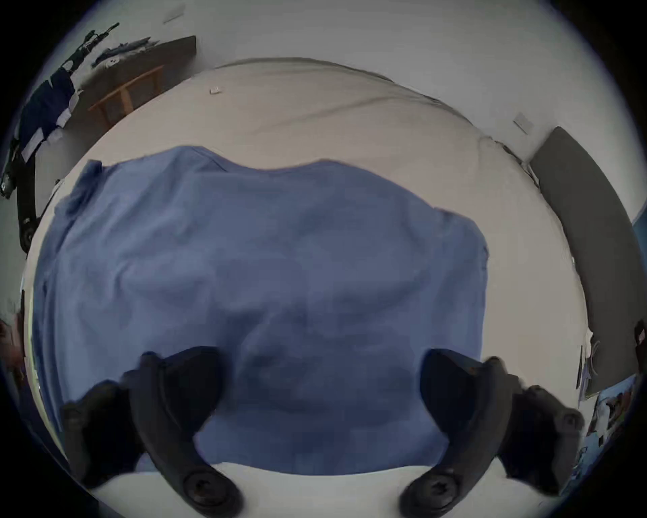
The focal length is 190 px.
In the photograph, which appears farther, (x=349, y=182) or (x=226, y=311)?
(x=349, y=182)

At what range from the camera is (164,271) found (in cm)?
10.4

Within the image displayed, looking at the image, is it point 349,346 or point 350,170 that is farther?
point 350,170

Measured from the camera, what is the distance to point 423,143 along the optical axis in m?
0.273

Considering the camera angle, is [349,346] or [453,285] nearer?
[349,346]

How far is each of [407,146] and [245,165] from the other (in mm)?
238

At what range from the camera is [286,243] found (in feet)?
0.427

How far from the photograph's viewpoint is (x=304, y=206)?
144mm

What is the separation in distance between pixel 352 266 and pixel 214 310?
0.094 meters

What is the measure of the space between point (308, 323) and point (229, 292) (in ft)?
0.172

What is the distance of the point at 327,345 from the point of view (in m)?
0.107

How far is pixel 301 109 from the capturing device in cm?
24.9

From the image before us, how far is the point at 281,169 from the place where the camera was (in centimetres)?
16.6

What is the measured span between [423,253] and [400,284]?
4.0cm

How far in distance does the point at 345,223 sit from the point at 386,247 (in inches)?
1.41

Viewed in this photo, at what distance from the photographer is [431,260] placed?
143mm

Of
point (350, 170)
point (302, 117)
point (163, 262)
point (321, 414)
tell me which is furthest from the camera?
point (302, 117)

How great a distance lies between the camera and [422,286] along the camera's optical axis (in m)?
0.133

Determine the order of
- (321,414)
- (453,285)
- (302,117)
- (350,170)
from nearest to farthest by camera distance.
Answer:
1. (321,414)
2. (453,285)
3. (350,170)
4. (302,117)

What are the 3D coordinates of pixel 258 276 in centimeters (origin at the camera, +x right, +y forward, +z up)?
(-4.1, 11.5, -1.0)

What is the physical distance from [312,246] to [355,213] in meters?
0.047

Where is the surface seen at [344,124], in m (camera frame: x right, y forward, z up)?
(0.032, 0.241, 0.204)

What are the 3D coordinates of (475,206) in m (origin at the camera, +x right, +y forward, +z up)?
(0.223, 0.217, 0.078)
